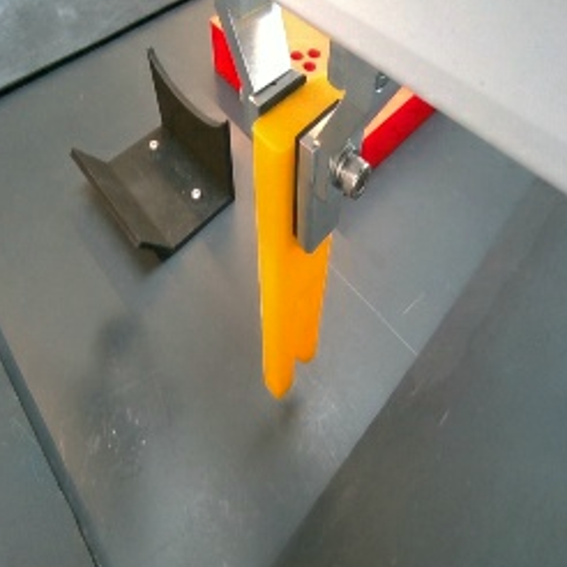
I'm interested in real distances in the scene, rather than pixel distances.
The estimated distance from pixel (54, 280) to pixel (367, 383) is 28.7 centimetres.
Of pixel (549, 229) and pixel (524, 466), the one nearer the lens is pixel (524, 466).
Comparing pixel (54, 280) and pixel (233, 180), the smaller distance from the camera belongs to pixel (54, 280).
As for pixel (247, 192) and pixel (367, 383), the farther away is pixel (247, 192).
